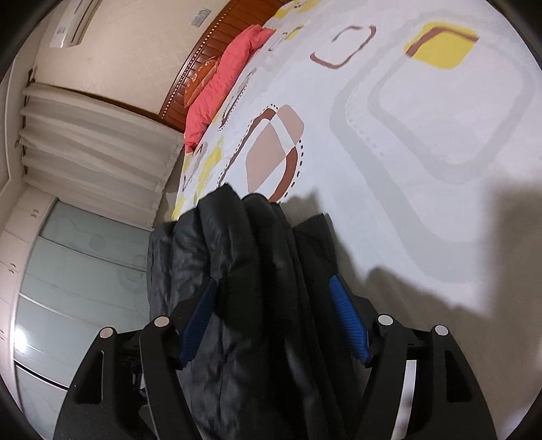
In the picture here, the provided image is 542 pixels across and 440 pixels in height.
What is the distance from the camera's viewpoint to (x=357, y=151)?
0.523 feet

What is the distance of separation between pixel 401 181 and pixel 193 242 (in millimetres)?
152

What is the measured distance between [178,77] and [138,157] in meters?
0.798

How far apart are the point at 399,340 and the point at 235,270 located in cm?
9.2

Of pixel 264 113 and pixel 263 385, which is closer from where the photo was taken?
pixel 263 385

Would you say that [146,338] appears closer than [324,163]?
Yes

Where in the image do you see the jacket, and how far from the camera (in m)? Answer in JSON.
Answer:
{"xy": [251, 257], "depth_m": 0.123}

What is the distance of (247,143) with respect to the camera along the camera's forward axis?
378 mm

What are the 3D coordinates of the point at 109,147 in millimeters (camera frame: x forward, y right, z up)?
(1343, -1489, 725)

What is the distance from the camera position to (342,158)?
17.2cm

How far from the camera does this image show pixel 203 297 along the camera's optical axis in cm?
9.4

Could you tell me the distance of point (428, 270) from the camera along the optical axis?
0.094 metres

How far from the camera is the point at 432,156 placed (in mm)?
103

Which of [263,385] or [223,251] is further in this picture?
[223,251]

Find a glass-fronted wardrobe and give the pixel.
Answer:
(78,271)

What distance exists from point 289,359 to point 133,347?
7.6 cm

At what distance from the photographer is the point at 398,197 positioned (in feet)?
0.398

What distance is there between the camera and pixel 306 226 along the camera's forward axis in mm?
169

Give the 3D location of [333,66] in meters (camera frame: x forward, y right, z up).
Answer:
(0.217, 0.082, 0.222)
